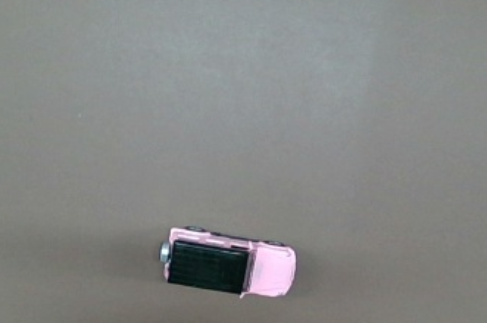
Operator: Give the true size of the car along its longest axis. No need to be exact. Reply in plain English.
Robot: 0.13 m or so.
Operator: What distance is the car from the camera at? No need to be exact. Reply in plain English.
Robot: That's 0.53 m.
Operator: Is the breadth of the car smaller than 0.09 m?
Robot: Yes
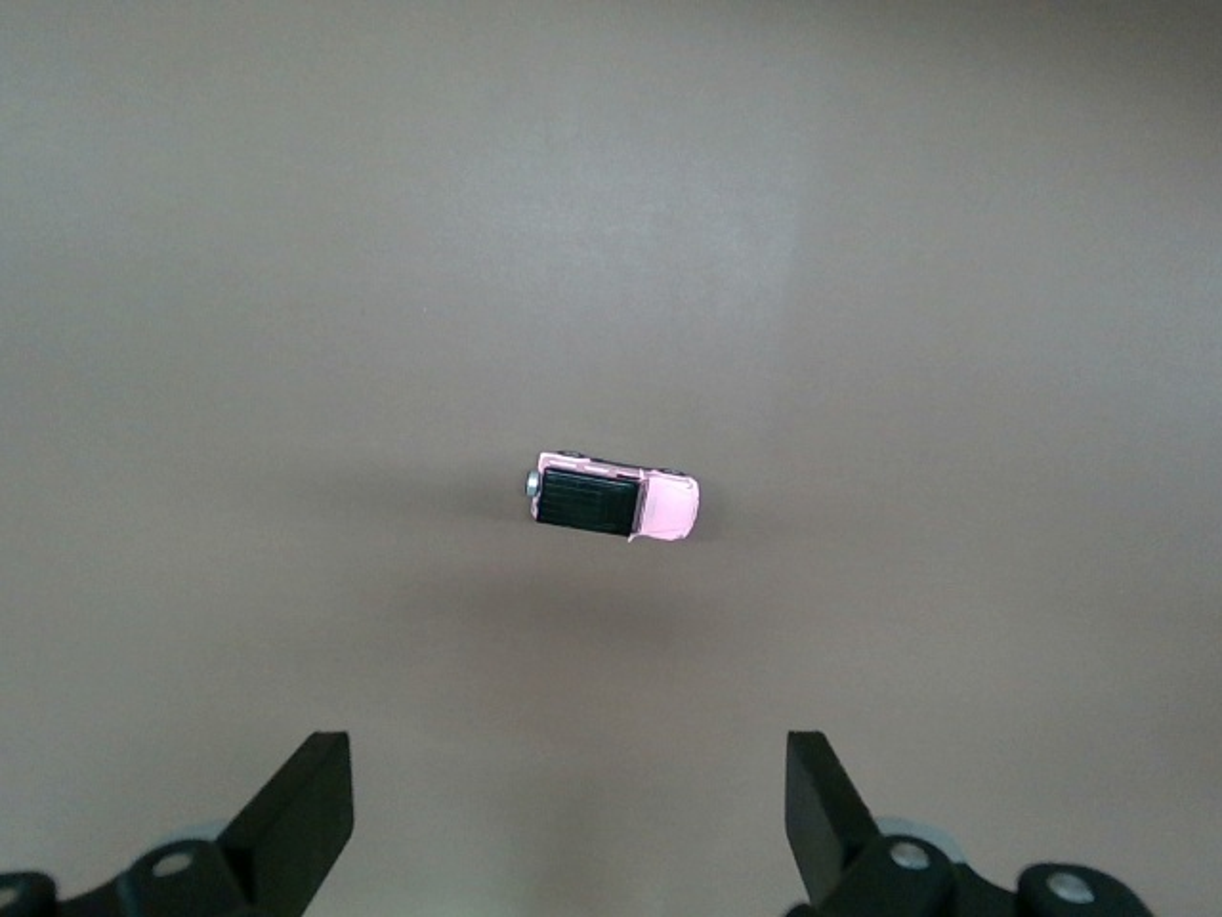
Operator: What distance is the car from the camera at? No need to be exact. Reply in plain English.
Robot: That's 0.54 m.
